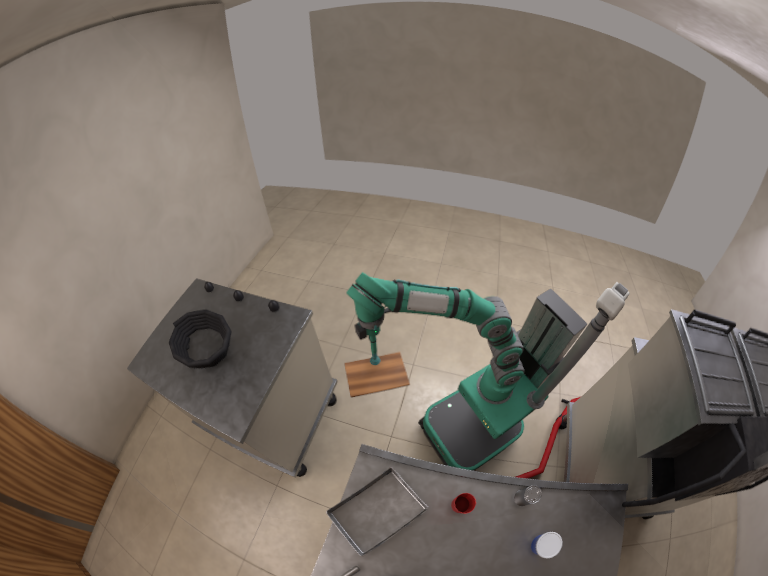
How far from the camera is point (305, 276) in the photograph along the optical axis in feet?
9.795

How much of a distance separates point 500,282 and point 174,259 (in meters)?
3.002

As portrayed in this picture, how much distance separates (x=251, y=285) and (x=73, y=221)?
189.6 cm

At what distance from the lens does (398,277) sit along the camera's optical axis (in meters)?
2.940

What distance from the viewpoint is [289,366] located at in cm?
129.5

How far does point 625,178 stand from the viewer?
3.532m

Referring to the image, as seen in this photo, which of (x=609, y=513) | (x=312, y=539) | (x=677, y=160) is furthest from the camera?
(x=677, y=160)

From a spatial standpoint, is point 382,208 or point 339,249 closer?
point 339,249

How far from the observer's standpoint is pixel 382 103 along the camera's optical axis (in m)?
4.100

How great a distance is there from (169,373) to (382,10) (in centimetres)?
476.8

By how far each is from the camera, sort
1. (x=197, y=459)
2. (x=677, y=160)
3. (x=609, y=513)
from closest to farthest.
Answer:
1. (x=609, y=513)
2. (x=197, y=459)
3. (x=677, y=160)

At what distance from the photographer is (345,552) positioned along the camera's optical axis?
74.7 cm

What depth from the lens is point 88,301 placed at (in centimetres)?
136.7

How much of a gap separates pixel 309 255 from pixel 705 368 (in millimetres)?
3302

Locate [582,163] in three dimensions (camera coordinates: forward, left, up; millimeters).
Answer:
(3702, -3039, 1906)

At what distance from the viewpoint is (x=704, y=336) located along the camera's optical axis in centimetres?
68.7

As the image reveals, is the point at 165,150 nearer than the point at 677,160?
Yes

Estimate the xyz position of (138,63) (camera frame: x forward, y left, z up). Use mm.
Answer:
(1193, 1699, 1554)

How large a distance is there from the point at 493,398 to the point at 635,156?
4666 mm

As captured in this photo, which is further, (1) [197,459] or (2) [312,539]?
(1) [197,459]

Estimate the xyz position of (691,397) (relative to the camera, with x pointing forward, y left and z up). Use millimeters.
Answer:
(577, -999, -356)

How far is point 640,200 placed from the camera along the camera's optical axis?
3.636 m

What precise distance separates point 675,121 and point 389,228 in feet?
15.501
